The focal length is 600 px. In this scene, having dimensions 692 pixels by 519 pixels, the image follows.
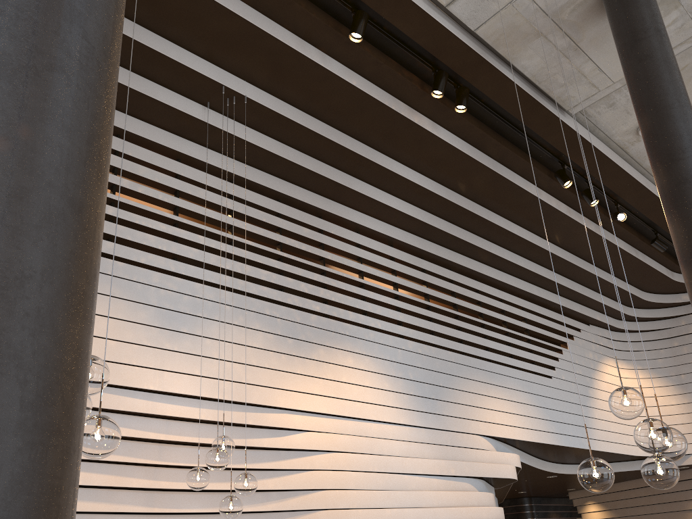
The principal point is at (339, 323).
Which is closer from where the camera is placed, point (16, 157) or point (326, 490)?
point (16, 157)

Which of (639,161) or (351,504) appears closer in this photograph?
(351,504)

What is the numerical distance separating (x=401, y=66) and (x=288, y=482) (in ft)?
13.8

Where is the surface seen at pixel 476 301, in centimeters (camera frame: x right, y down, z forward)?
(199, -33, 860)

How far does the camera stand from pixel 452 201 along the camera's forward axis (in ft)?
24.3

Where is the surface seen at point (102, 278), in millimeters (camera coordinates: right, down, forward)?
(-1880, -359, 4733)

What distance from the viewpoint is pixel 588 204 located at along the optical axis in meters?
7.97

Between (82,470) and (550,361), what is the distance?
284 inches

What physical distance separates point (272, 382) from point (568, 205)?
5244 millimetres

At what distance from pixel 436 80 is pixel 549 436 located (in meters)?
5.33

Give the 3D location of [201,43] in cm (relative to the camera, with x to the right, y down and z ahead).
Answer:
(-119, -243, 515)

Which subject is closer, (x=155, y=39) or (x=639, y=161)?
(x=155, y=39)

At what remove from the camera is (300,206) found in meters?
6.66

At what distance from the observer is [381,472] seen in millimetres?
6216

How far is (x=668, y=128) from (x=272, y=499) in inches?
175

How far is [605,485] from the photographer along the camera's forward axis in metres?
2.85

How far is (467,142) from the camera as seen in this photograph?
691cm

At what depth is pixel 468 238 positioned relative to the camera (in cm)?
806

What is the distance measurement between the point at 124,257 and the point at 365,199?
3.03 meters

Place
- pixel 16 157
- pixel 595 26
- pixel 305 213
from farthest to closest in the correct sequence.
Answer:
pixel 305 213 > pixel 595 26 > pixel 16 157

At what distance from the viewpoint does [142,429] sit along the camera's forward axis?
4713 millimetres

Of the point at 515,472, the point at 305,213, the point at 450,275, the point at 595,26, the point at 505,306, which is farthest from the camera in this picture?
the point at 505,306

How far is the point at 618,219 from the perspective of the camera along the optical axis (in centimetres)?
843
